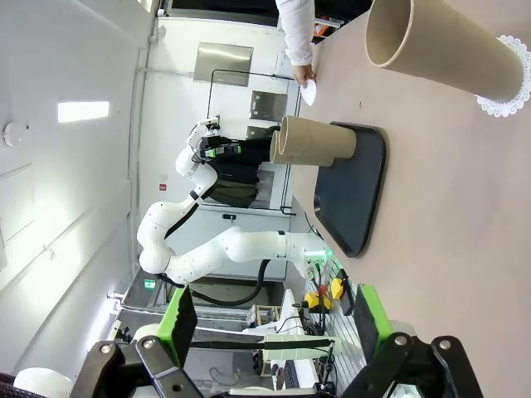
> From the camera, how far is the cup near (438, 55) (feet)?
~0.6 feet
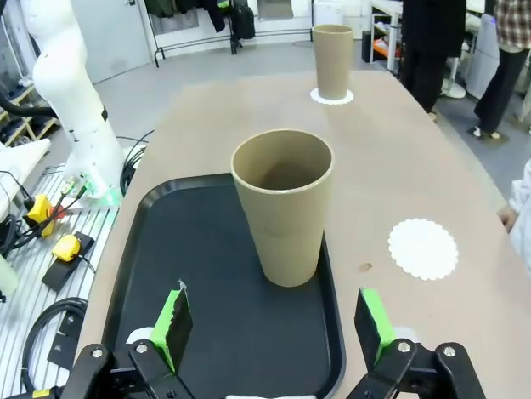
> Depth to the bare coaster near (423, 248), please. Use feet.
~1.2 feet
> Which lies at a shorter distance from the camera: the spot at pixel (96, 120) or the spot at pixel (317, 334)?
the spot at pixel (317, 334)
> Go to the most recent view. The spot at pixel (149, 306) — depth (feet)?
~1.1 feet
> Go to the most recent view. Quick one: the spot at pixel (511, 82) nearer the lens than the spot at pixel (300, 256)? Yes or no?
no
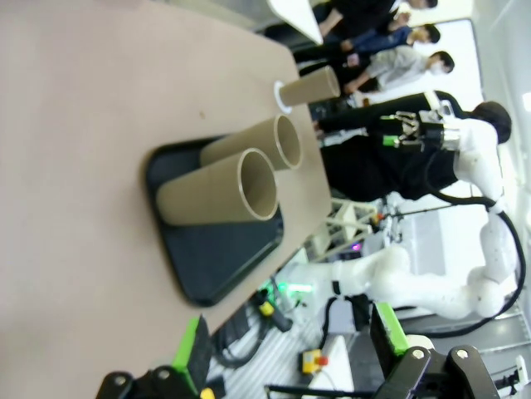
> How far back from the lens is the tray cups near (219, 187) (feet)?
~1.1 feet
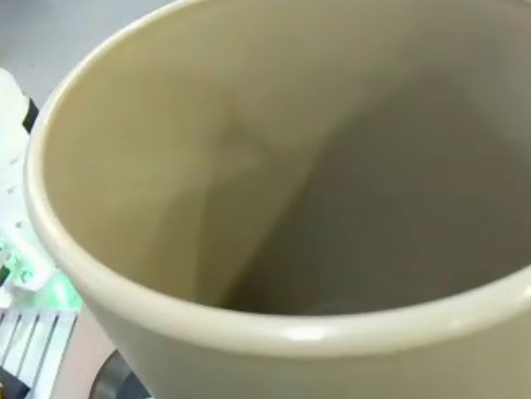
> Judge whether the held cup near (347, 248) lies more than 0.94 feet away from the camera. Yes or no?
no
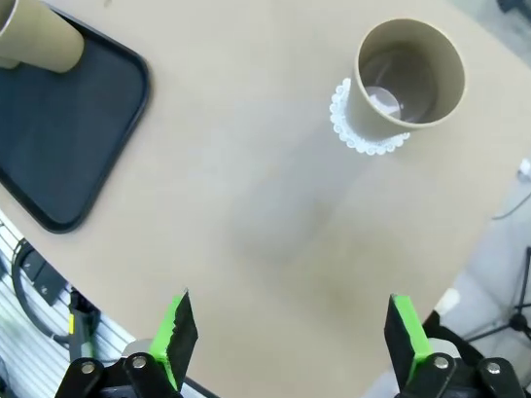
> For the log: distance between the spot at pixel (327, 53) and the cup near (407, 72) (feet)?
~0.4 feet
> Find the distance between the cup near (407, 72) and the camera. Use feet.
~1.0 feet
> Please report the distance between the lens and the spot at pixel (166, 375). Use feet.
~0.3 feet
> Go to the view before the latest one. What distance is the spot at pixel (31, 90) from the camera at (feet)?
~8.7 feet
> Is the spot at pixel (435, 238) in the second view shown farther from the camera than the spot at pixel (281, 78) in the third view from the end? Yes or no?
no
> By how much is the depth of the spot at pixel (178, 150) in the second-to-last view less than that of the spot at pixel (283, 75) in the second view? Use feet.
2.1 feet
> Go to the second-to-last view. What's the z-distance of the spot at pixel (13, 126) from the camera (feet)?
~2.0 feet
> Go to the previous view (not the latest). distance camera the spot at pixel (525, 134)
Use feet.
~0.3 feet
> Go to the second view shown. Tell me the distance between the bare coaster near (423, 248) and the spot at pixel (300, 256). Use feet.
~0.6 feet
